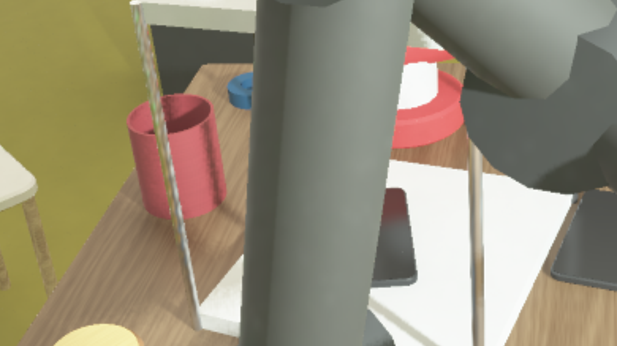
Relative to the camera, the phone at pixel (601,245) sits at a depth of 38.8in.
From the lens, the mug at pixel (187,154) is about 42.0in away.
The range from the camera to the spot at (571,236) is 39.5in.
